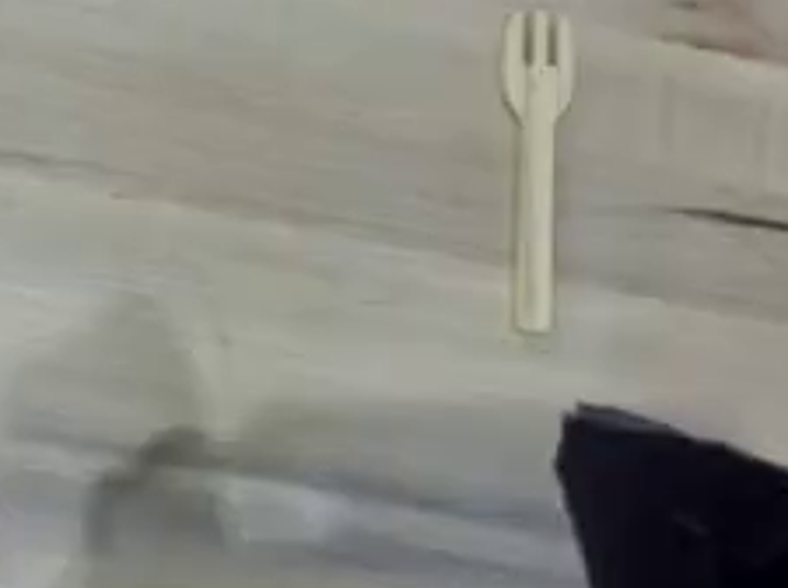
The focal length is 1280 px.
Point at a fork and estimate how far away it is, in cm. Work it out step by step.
Position in the image: (541, 40)
Opposite edges: (537, 12), (537, 334)
Apparent size = 334 - 12 = 322 px
Actual size ≈ 11.3 cm
Distance from the camera = focal length * actual size / apparent size = 1280 * 11.3 / 322 = 44.9 cm
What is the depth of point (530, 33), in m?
0.449
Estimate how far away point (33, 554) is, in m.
0.429
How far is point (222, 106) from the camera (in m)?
0.441
